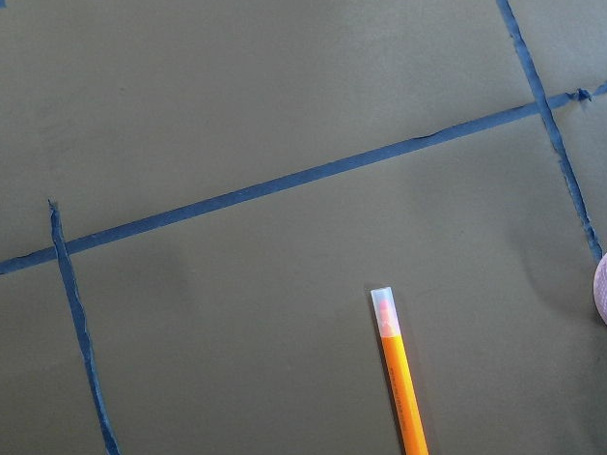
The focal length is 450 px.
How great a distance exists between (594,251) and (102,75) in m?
0.42

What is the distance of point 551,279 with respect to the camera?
35.3cm

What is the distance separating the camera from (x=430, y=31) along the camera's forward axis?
14.70 inches

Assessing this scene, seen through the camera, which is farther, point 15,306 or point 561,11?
point 561,11

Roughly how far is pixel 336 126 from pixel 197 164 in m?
0.12

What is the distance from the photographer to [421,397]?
34.0 cm

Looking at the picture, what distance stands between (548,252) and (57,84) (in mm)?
414

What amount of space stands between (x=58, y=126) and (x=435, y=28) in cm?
31.6

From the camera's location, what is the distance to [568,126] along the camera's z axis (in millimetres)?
368

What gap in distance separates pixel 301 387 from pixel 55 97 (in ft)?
0.98

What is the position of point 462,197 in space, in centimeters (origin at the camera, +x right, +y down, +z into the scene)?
(12.7, -2.4, 35.8)

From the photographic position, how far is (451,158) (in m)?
0.36

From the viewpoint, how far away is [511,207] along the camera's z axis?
14.12 inches

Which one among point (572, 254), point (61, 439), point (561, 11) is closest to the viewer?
point (61, 439)

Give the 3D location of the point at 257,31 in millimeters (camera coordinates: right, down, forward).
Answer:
(-38, -161, 369)

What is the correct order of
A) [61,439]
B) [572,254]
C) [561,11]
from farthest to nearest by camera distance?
[561,11] > [572,254] > [61,439]

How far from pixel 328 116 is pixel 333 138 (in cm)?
1.9

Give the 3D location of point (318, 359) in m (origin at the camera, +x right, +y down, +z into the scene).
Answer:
(0.012, 0.100, 0.341)

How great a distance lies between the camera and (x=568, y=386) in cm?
34.4

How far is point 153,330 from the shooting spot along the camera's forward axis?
33.9cm

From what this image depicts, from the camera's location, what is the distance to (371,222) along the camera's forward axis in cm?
35.4

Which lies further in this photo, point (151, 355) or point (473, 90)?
point (473, 90)
